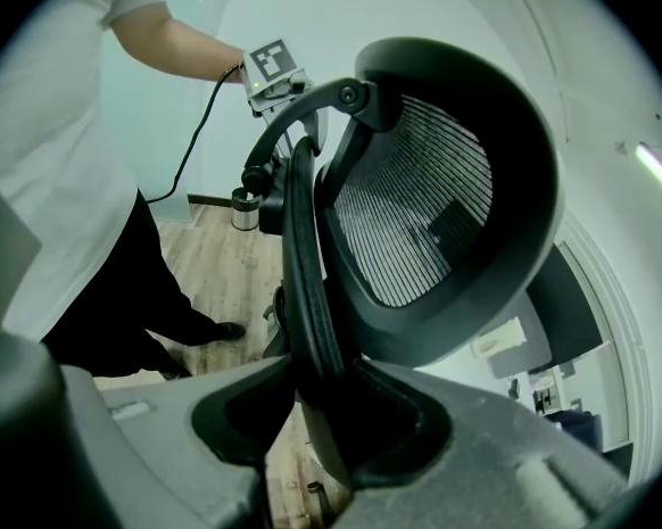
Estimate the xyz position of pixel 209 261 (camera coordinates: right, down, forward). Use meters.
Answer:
(-0.936, -0.036, 1.159)

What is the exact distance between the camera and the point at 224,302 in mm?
1033

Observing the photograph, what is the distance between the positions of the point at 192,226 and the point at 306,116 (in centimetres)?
157.3

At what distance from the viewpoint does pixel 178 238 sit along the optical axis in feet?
3.75

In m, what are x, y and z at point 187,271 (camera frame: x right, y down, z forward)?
(-1.053, 0.038, 1.031)

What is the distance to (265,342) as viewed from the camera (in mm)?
984

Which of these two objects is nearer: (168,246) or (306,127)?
(306,127)

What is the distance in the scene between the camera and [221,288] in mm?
1076

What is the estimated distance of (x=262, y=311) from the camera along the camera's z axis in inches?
43.53

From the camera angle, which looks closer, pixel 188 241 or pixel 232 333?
pixel 232 333

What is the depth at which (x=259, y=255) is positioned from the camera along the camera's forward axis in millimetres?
1381

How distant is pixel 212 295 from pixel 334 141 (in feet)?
5.05

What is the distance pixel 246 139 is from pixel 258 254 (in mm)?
975

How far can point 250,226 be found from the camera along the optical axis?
1.50 m

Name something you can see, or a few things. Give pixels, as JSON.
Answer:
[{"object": "backrest", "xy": [307, 278]}]

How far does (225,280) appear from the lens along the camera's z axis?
1126 mm

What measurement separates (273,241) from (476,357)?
1.62m

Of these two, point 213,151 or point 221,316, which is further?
point 213,151
